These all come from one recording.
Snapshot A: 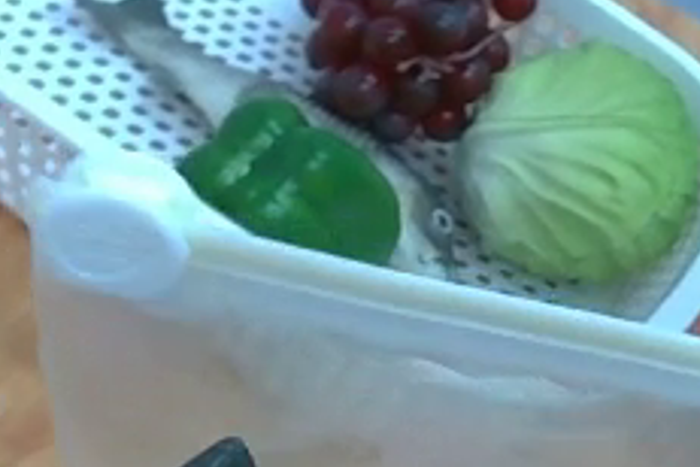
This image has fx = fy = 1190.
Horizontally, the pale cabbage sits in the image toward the right.
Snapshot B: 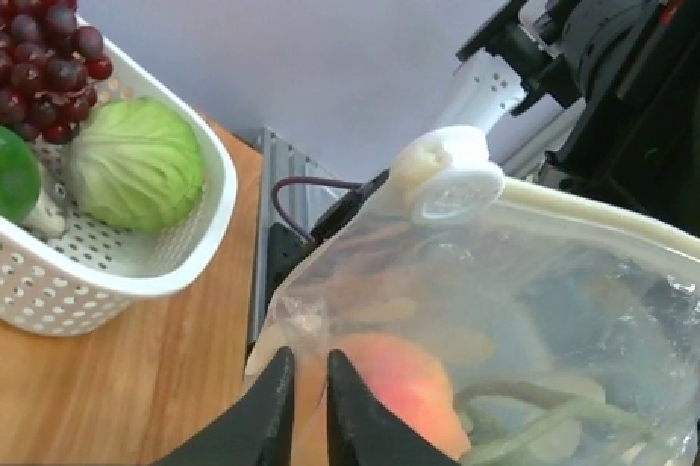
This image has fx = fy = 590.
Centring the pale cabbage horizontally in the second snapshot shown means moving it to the right.
